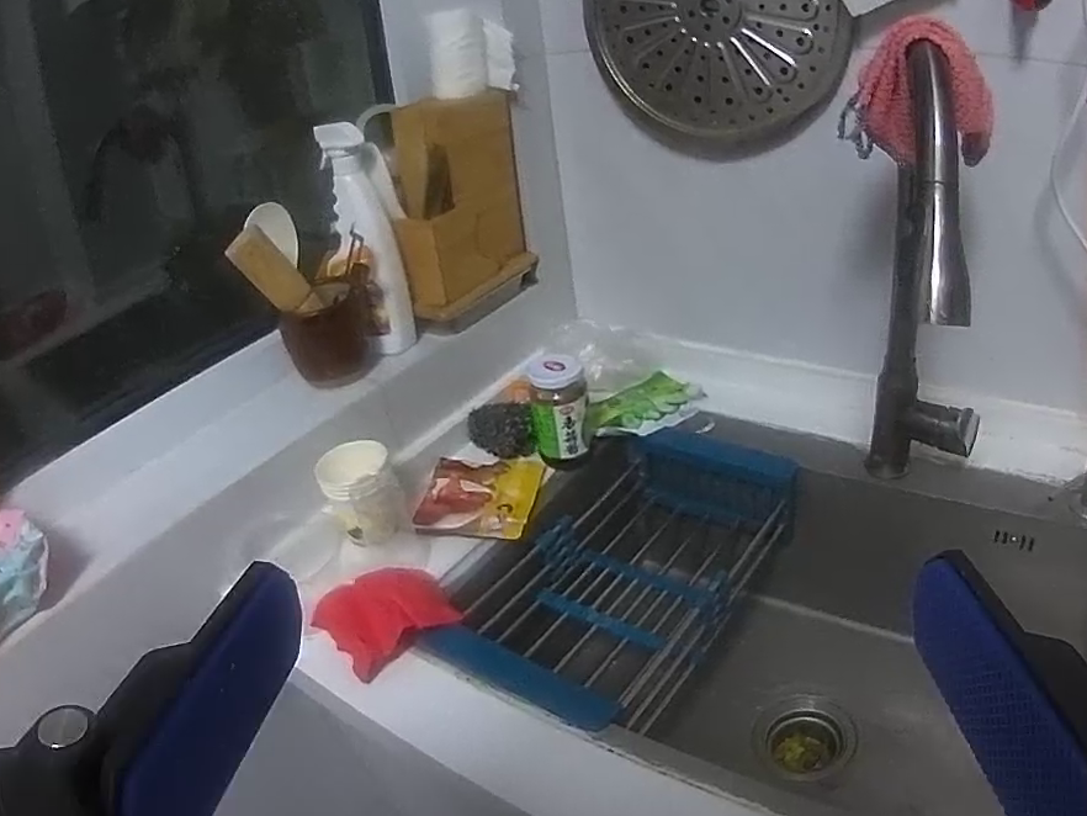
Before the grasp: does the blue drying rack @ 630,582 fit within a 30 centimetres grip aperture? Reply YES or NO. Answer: YES
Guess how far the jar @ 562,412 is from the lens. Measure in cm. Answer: Approximately 77.1 centimetres
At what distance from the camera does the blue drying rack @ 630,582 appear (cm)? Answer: Approximately 75.5 centimetres
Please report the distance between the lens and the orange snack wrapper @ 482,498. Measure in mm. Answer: Approximately 768 millimetres
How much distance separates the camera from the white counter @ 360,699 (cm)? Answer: Approximately 55.0 centimetres
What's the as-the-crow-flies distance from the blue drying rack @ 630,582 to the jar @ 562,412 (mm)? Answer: Approximately 189 millimetres
